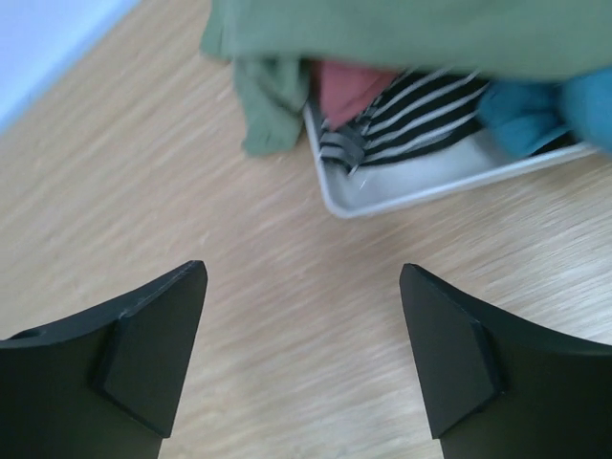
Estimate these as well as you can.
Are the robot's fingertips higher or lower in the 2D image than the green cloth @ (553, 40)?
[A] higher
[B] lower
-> [B]
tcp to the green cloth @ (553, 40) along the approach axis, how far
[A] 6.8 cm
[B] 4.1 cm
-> [A]
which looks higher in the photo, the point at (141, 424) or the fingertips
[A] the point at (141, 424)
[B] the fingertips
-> [B]
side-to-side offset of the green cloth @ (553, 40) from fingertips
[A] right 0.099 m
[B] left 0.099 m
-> [A]
